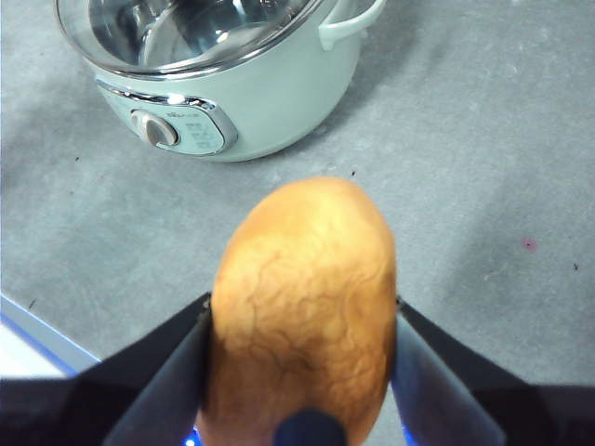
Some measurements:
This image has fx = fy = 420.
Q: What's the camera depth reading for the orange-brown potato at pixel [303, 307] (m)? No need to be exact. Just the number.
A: 0.09
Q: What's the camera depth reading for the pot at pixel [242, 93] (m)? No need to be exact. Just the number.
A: 0.32
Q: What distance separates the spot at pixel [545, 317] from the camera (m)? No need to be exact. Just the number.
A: 0.32
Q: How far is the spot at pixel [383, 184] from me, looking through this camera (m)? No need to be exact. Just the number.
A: 0.38
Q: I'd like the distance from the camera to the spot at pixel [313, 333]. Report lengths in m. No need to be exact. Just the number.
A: 0.09
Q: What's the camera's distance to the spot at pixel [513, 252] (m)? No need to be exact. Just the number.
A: 0.34
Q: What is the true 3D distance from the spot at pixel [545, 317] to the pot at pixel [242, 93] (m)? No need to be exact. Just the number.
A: 0.29
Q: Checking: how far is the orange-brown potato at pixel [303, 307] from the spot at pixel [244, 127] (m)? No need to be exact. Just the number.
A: 0.28
